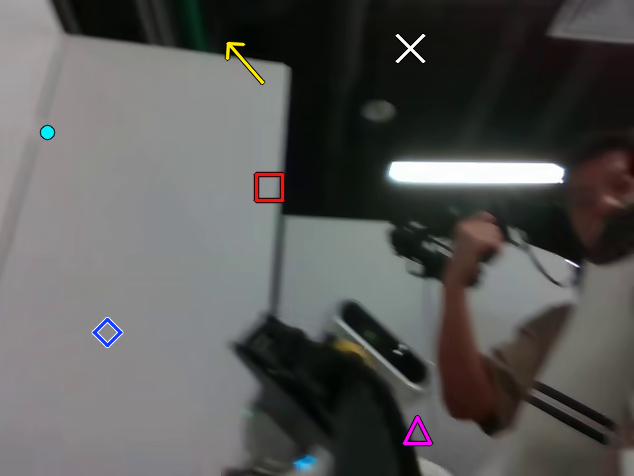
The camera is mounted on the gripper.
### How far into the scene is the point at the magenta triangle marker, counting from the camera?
That's 1.40 meters.

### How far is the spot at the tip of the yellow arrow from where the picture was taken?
Depth: 3.45 meters.

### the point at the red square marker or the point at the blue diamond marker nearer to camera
The point at the blue diamond marker, I think.

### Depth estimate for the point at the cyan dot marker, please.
The depth is 0.95 meters.

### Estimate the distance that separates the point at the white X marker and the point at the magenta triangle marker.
Just about 2.79 meters.

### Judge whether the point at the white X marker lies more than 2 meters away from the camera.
Yes.

